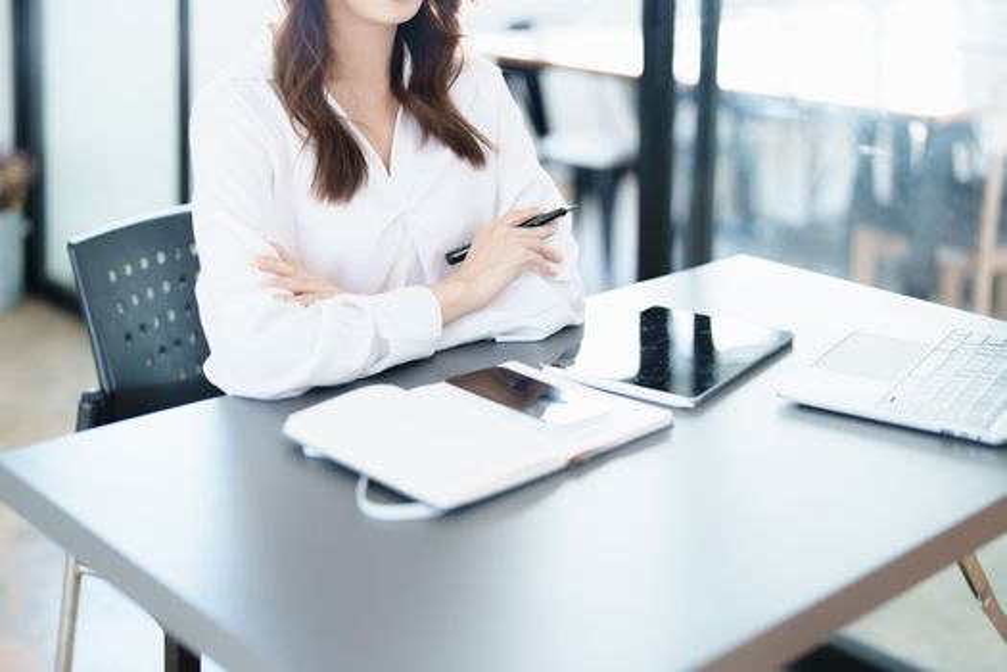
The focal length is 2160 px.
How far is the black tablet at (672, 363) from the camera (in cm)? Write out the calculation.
Edges: (553, 366), (791, 334)
Physical size ~ 32.8 cm
Size in pixels = sqrt((791 - 553)**2 + (366 - 334)**2) = 240 px
Depth = focal length * physical size / size in pixels = 2160 * 32.8 / 240 = 295.2 cm
